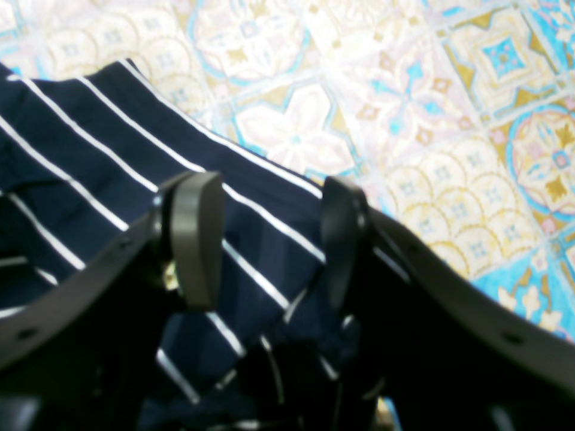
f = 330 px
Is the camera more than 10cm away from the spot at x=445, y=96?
Yes.
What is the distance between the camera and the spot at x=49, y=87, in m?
I'd say 0.177m.
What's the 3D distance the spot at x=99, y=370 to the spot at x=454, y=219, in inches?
It comes to 8.8in.
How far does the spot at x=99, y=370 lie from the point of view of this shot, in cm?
Around 6.4cm.
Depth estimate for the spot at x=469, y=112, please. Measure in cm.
Roughly 24.6cm.
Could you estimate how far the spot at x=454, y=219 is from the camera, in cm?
Looks like 22.7cm.
